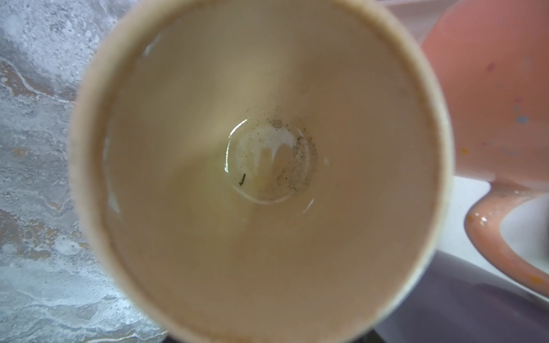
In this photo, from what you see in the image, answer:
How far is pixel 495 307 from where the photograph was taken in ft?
0.249

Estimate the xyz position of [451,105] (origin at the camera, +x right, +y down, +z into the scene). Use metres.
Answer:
(0.075, -0.025, 0.080)

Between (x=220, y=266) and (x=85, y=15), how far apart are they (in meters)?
0.170

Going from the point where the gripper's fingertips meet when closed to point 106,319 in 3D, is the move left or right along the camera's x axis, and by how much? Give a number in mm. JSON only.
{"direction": "left", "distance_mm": 120}

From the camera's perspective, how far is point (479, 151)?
78 mm

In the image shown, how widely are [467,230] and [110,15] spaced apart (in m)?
0.237

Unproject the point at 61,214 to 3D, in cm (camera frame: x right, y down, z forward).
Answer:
(-14.6, 3.0, 13.3)

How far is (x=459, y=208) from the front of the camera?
0.138m

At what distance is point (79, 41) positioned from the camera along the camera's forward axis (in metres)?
0.124

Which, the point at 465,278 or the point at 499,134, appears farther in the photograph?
the point at 465,278

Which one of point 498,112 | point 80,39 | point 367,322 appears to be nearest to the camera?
point 367,322

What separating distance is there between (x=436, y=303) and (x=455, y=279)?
17mm

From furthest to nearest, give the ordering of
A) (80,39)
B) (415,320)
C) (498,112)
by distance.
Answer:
(80,39) > (415,320) > (498,112)

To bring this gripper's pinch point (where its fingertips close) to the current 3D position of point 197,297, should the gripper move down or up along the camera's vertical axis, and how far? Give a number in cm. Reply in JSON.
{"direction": "up", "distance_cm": 1.8}

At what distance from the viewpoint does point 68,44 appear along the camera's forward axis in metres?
0.124

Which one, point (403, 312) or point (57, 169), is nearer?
point (403, 312)

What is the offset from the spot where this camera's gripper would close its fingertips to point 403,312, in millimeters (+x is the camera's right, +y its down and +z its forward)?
(66, 16, 2)

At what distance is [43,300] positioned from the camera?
0.453 ft

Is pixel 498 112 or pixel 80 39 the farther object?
pixel 80 39

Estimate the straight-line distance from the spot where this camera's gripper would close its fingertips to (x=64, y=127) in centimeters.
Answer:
16.1

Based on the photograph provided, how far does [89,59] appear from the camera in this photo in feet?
0.412

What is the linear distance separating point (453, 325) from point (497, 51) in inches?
3.78

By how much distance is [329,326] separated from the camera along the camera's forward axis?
0.046 m

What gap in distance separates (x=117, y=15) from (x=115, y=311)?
7.51 inches

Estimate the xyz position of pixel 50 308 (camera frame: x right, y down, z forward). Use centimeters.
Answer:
(-16.0, 9.5, 13.9)

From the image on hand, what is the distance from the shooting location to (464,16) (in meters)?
0.077
